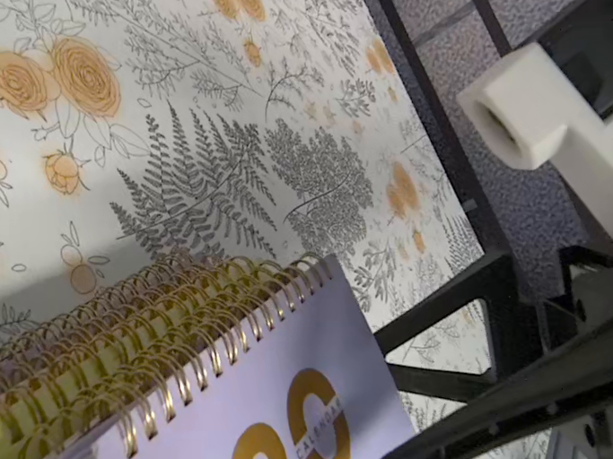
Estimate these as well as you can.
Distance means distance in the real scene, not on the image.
Question: Checking: how far is point (585, 194) from point (72, 172)? Tell me briefly.
Answer: Around 7.3in.

Question: Checking: how far is point (458, 79) from point (341, 297)? Tell me briefly.
Answer: Around 21.7in.

Question: Checking: how far is point (169, 358) from point (192, 393)? Tell me briefly.
Answer: Around 0.7in.

